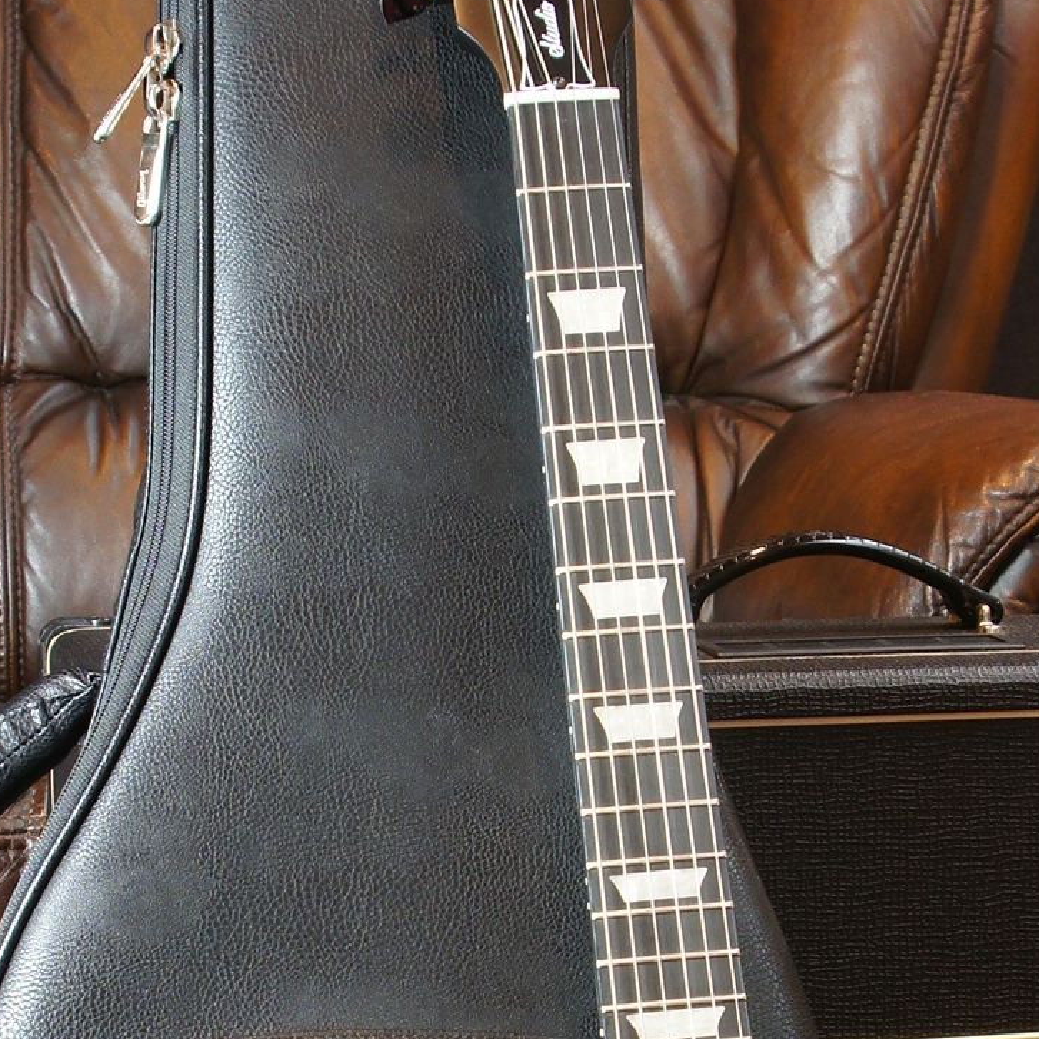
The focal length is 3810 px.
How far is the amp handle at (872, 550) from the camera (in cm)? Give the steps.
Edge pixels: (690, 585), (1003, 605)
Actual size ≈ 15.5 cm
Apparent size = √((1003 − 690)² + (605 − 585)²) = 314 px
Distance = focal length × actual size ÷ apparent size = 3810 × 15.5 ÷ 314 = 188.1 cm
